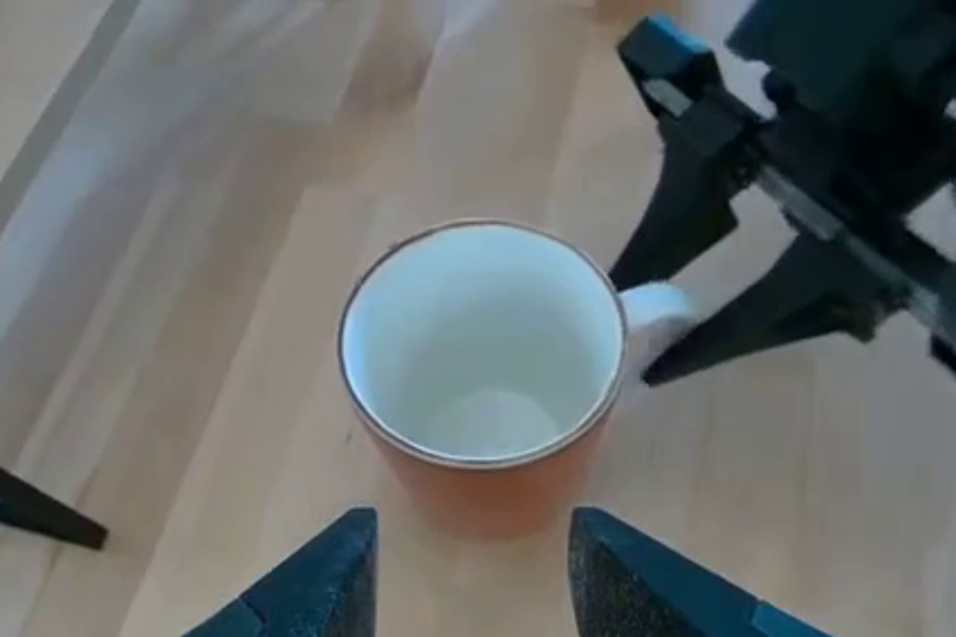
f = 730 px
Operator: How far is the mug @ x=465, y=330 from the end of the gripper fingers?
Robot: 0.184 m
